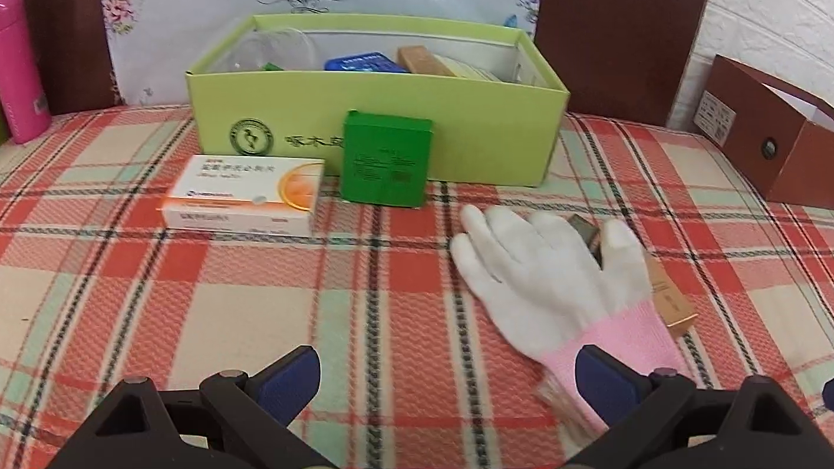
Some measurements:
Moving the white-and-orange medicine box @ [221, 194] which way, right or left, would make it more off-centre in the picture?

left

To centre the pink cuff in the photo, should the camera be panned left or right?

right

